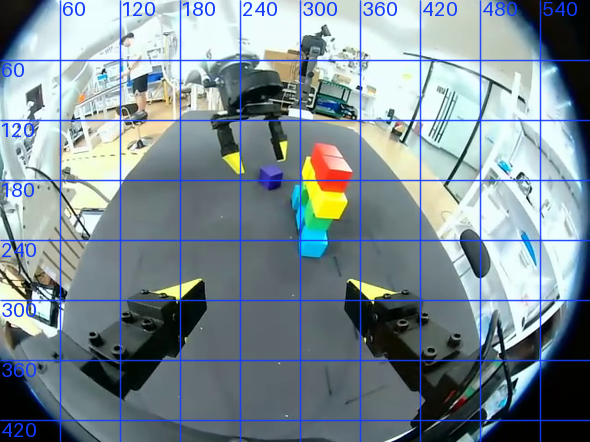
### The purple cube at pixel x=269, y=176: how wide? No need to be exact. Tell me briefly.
4 centimeters or so.

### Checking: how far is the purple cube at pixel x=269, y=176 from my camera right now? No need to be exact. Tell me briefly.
Around 32 centimeters.

